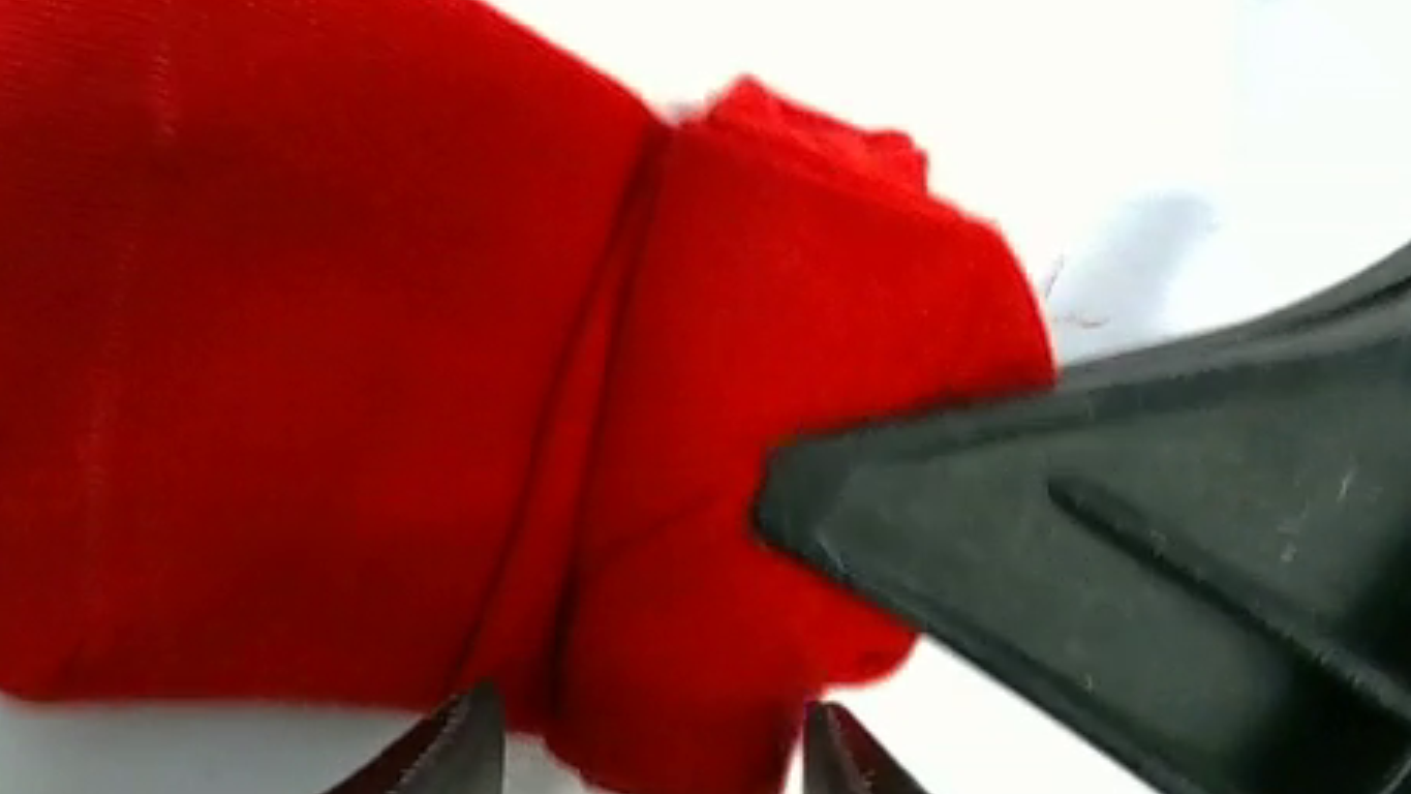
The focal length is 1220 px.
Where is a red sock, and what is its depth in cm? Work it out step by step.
Location: (320, 352)
Endpoints: (280, 700), (542, 43)
Apparent span = √((542 − 280)² + (700 − 43)²) = 707 px
True span ≈ 7.7 cm
Distance = focal length × true span ÷ apparent span = 1220 × 7.7 ÷ 707 = 13.3 cm
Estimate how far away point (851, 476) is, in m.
0.146
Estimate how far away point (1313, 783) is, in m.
0.143
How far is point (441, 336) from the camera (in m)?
0.134
